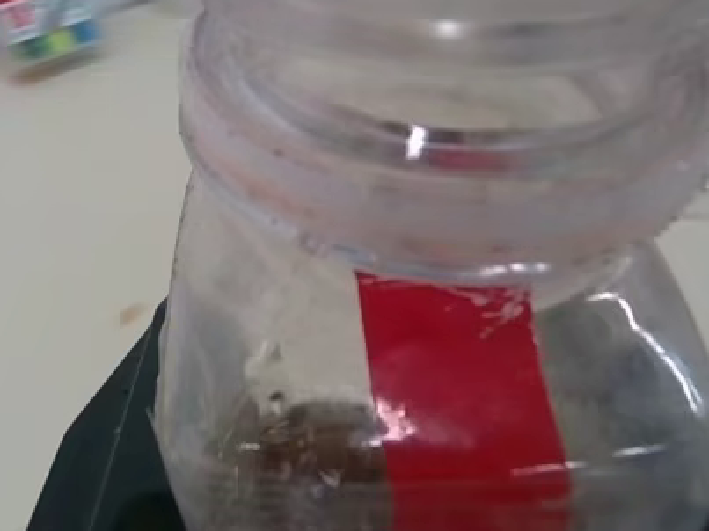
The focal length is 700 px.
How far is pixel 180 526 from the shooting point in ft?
0.210

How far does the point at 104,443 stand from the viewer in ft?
0.219

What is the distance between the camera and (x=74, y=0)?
472 millimetres

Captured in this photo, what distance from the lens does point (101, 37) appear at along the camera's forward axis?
533mm

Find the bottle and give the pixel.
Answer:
(449, 305)
